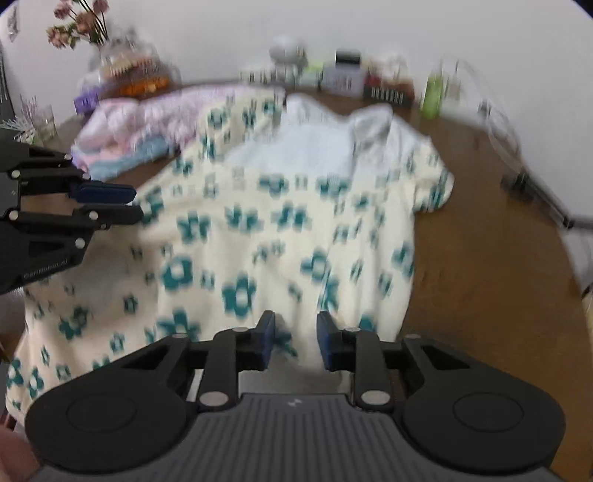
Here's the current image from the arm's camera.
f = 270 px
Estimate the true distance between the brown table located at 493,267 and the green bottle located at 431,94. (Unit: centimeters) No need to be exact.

~43cm.

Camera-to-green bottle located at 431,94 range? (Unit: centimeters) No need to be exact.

~46cm.

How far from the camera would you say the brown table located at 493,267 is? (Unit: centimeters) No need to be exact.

~21cm.

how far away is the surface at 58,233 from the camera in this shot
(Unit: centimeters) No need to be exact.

~14cm.

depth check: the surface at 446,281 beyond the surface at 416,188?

No.

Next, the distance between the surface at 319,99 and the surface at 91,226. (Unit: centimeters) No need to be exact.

~57cm.

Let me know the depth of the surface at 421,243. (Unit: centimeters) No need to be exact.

~24cm.

